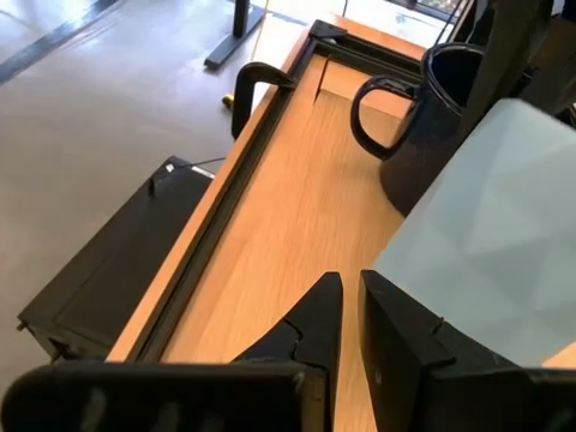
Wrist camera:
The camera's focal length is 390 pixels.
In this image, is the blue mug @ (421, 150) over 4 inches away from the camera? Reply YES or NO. YES.
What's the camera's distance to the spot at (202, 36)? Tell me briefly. It's roughly 86.4 inches from the lens.
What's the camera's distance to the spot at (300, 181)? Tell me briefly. Close to 10.4 inches.
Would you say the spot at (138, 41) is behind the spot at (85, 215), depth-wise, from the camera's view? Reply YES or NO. YES.
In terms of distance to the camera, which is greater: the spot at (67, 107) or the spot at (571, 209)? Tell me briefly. It would be the spot at (67, 107).
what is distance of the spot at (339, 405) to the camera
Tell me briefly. Approximately 7.0 inches.
